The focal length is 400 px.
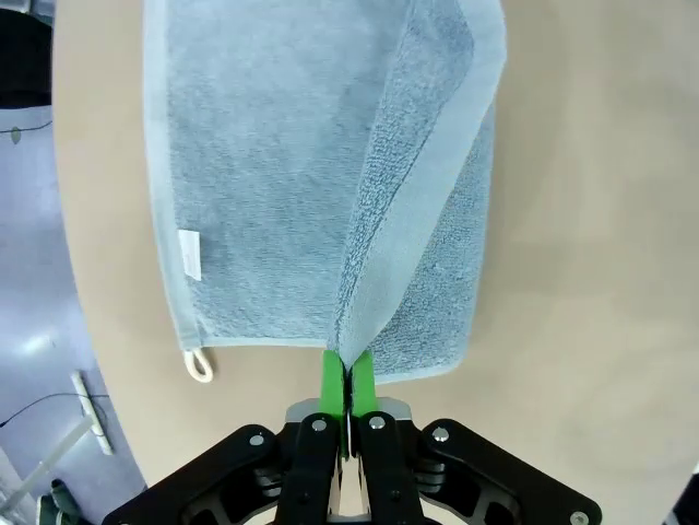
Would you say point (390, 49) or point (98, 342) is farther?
point (98, 342)

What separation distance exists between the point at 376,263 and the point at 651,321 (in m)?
0.23

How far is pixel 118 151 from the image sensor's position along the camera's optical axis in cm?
24.2

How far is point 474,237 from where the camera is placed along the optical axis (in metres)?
0.22

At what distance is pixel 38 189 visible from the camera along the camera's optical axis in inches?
50.10

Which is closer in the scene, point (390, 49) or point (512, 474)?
point (512, 474)

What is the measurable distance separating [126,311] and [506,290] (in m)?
0.28

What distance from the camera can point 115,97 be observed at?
23.0cm

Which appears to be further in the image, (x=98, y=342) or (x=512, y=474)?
(x=98, y=342)

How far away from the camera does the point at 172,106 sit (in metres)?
0.23

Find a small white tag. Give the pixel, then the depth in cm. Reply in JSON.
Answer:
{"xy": [189, 254], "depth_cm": 25.7}

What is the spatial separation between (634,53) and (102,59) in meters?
0.36

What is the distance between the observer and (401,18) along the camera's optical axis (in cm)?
19.3

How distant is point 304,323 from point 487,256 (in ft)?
0.41

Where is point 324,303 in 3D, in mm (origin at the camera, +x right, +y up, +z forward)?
(-15, -21, 254)

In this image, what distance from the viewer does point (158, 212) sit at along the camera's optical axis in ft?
0.82

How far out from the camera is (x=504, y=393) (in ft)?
0.85

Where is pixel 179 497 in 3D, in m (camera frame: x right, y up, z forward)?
(-0.039, -0.052, 0.076)
